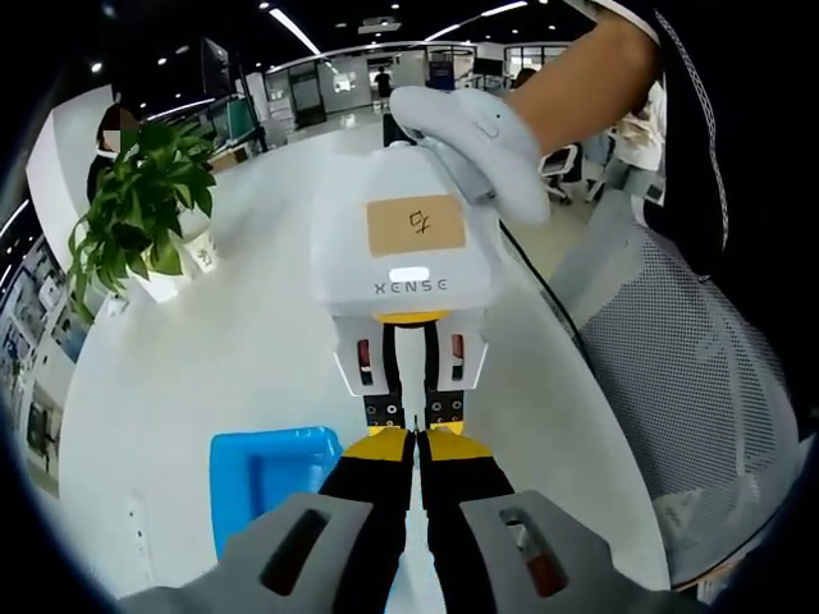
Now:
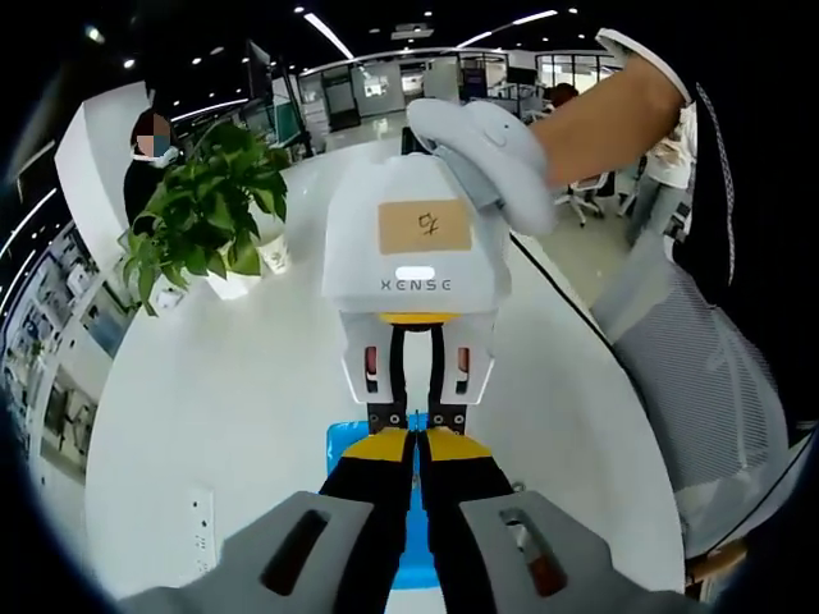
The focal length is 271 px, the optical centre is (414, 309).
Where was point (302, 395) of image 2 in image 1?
[210, 401]
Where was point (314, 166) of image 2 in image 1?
[267, 162]
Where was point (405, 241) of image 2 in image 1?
moved
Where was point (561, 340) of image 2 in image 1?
[502, 331]
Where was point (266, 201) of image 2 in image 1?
[185, 196]
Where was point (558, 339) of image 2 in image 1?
[499, 330]
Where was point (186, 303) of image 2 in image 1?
[130, 309]
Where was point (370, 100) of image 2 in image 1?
[338, 96]
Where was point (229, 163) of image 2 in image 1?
[157, 160]
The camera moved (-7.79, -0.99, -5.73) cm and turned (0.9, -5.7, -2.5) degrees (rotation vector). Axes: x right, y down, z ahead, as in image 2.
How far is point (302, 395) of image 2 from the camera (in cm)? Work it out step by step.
Same point in image 1: (210, 401)
Lens distortion: too large to triangulate
Depth by eye ≈ 32.2 cm
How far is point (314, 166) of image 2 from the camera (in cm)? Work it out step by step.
Same point in image 1: (267, 162)
Lens distortion: too large to triangulate
Depth by eye ≈ 113.6 cm
